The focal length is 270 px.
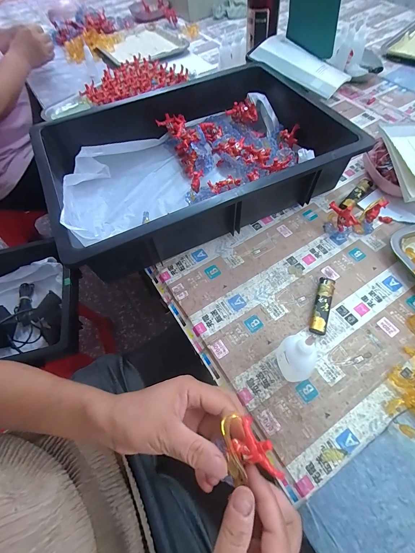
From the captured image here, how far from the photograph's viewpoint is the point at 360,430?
0.912 feet

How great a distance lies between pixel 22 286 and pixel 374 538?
31.85 inches

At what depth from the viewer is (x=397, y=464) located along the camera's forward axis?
0.853ft

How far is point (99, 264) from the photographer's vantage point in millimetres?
325

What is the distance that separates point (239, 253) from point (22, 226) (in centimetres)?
145.3

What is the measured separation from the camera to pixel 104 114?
0.478 meters

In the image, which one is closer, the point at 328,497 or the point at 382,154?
the point at 328,497

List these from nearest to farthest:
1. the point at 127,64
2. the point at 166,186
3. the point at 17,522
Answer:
the point at 17,522, the point at 166,186, the point at 127,64

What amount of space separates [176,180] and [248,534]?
0.470 m

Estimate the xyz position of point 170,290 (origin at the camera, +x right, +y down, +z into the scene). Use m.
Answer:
(-0.053, 0.019, 0.378)

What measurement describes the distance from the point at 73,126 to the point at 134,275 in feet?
2.499

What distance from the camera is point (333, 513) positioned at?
0.798ft

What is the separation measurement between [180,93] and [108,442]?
572 millimetres

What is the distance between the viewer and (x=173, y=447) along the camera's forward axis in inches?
8.61

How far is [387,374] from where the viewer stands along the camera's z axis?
0.999 feet

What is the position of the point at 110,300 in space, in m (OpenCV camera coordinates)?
(-0.430, 0.108, 1.174)

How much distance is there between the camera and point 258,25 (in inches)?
23.70

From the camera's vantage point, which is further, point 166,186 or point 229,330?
point 166,186

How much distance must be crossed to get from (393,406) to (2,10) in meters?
2.107

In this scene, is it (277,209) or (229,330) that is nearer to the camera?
(229,330)

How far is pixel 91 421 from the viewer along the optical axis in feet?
0.804

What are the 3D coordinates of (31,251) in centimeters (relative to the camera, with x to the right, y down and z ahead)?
(-44.4, -6.2, 66.9)

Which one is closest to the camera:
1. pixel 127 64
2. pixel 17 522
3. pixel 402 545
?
pixel 17 522
